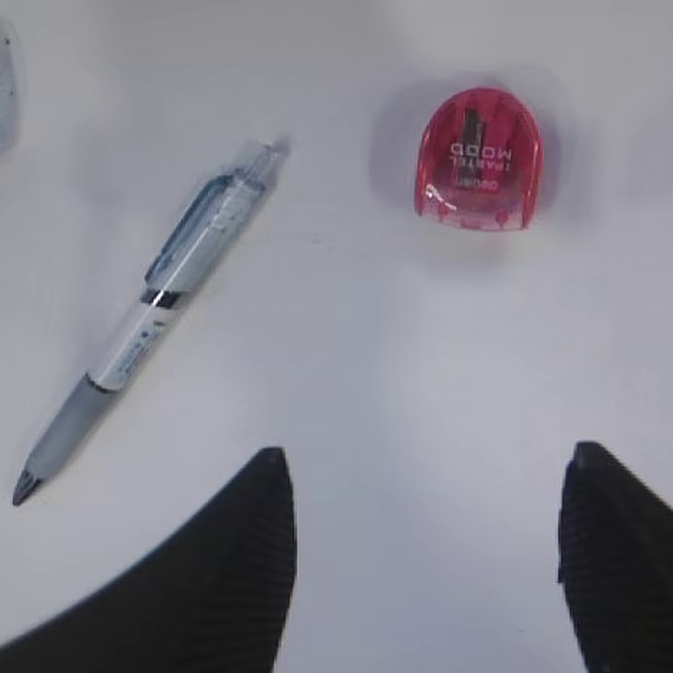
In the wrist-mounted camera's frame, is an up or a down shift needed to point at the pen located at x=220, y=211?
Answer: Up.
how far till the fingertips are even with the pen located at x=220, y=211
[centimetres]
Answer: 11.7 cm.
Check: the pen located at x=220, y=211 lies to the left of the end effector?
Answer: Yes.
